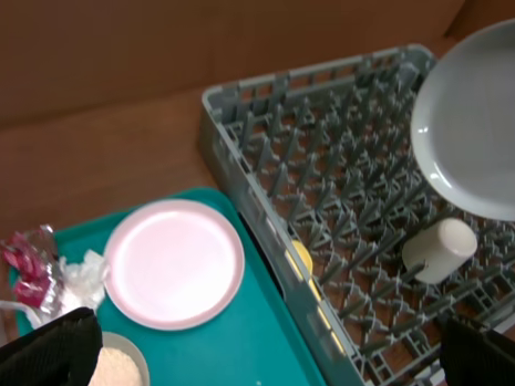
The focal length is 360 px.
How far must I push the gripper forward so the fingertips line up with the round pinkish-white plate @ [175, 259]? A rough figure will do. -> Approx. 14 inches.
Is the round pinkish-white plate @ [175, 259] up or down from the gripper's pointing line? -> Down.
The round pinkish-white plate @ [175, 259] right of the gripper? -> Nope.
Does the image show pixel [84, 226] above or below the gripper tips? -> Above.
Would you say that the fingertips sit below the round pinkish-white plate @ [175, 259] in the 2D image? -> Yep.
